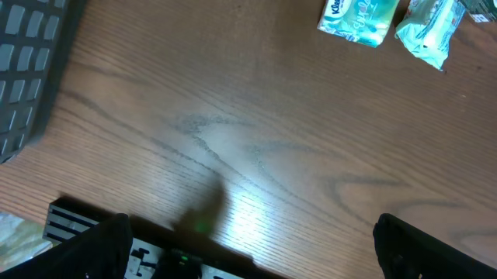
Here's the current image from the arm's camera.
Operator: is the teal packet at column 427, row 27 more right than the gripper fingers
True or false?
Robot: True
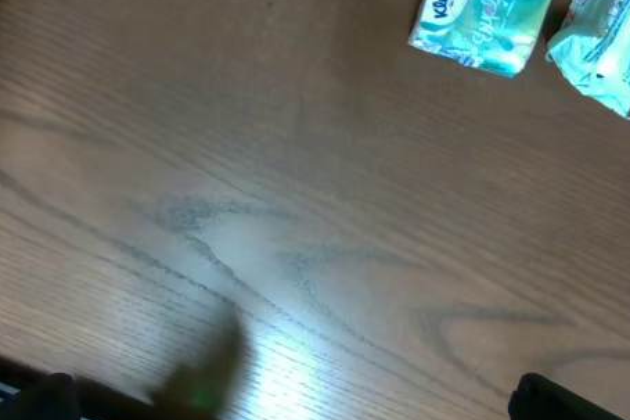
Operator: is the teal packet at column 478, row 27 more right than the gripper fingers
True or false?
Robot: True
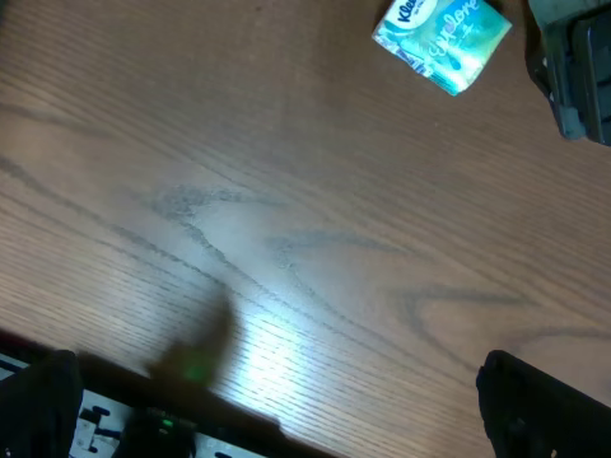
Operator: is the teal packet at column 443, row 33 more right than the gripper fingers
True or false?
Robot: True
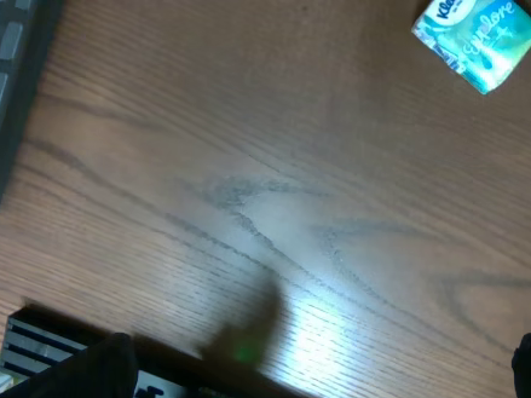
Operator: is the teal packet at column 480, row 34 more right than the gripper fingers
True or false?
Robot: True
